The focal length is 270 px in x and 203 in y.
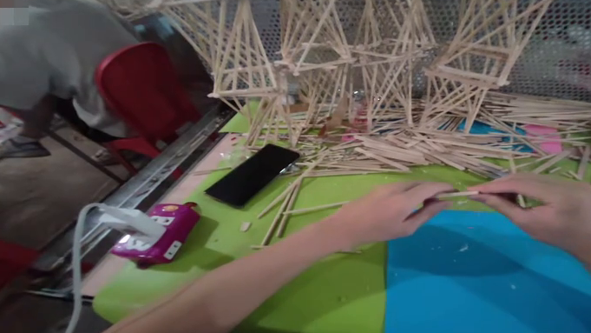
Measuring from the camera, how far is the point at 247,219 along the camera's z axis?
1.331ft

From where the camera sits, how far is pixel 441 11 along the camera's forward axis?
46.1cm

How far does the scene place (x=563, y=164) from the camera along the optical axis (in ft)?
1.221

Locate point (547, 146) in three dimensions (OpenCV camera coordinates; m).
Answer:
(0.439, -0.050, 0.407)

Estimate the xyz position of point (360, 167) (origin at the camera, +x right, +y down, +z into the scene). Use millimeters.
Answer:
(110, 2, 450)

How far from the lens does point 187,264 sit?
36.1cm

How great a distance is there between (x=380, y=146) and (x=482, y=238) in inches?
10.12

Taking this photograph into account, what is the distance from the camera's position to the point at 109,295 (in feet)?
1.133

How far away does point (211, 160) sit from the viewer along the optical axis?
54.9 cm

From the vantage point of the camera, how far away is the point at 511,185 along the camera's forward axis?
22.3 cm

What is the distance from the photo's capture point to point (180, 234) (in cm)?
38.8

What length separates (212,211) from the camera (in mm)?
434

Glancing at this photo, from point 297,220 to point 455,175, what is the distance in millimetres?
264

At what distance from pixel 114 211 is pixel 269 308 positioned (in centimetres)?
21.8

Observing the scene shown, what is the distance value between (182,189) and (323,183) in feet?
0.761

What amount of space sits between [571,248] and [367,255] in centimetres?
20.5

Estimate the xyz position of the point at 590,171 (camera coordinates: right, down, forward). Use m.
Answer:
(0.470, 0.006, 0.353)
